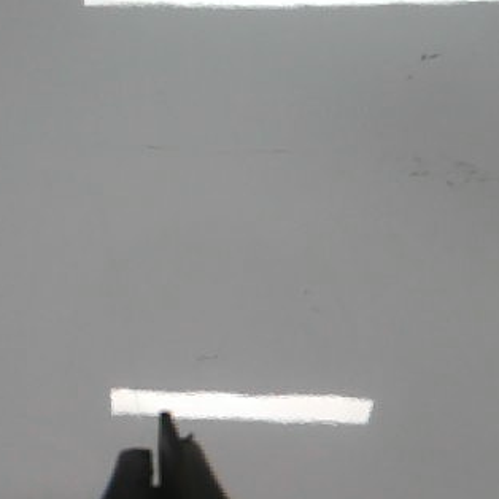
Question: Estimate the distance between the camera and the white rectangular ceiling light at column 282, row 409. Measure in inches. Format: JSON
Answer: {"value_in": 13.2}

